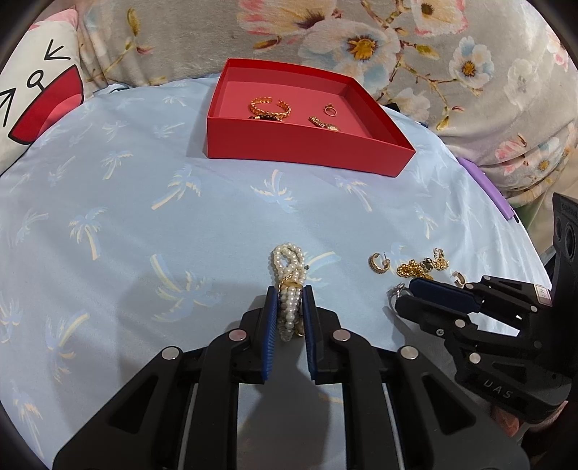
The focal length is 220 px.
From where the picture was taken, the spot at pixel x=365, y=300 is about 14.4 centimeters away.
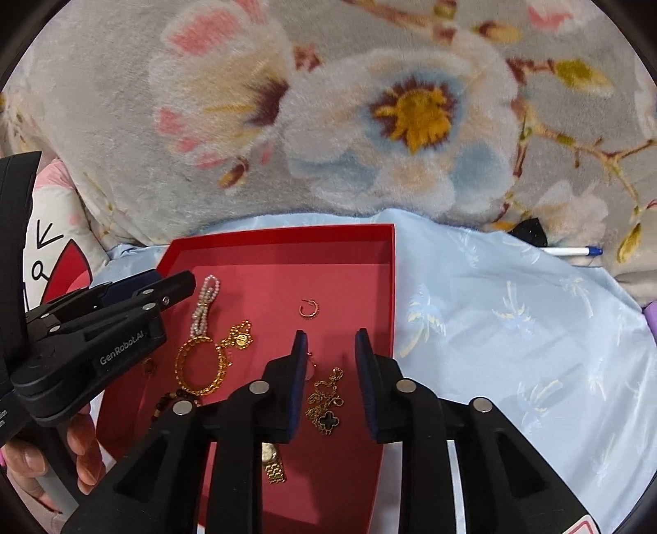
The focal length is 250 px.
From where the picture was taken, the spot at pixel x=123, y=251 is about 39.2 centimeters away.
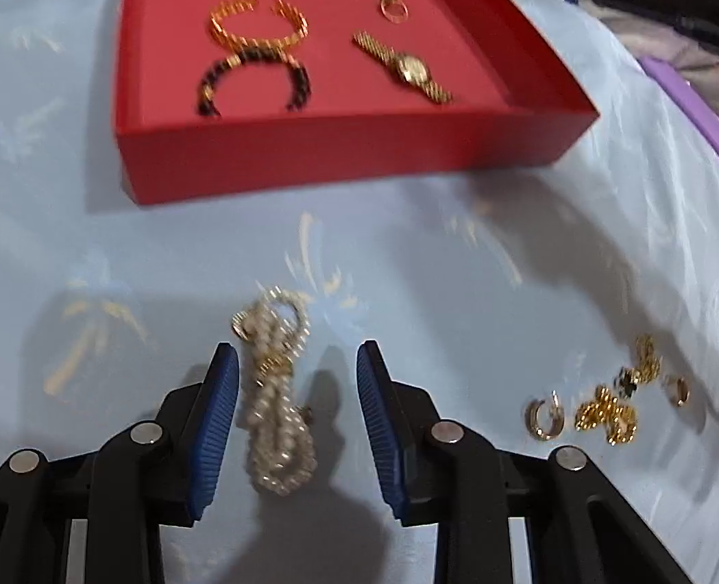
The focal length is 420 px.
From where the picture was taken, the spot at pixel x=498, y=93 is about 24.9 centimeters away.
